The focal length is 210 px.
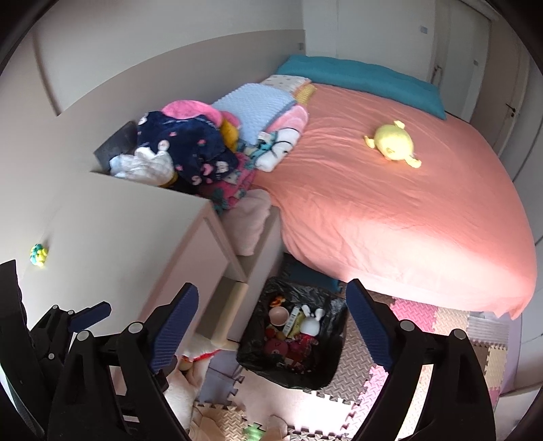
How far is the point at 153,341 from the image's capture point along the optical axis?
0.213 feet

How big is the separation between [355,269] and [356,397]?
59.0cm

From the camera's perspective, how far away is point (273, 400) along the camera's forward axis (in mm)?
667

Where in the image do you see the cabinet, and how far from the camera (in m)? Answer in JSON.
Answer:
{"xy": [119, 230], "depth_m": 0.285}

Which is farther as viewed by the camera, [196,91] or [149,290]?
[196,91]

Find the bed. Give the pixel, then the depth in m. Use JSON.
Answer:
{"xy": [390, 211], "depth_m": 0.606}

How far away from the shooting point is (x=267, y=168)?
27.62 inches

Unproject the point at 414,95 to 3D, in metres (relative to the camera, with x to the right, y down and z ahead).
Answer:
(1.090, -1.011, 1.051)

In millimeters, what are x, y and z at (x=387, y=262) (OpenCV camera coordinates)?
(426, 125, 668)

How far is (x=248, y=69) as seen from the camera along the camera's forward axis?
1016 millimetres

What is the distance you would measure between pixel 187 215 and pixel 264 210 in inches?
14.90

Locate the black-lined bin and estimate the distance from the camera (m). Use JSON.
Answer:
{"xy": [325, 377], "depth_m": 0.556}

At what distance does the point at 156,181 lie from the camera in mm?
447

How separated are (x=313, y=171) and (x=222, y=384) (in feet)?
3.18

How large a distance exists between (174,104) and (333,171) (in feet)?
1.95

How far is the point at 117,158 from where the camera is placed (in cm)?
49.9

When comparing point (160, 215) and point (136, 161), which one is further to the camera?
point (136, 161)

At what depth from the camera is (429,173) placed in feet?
2.27

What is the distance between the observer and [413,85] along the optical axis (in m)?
1.05

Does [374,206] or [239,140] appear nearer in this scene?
[374,206]
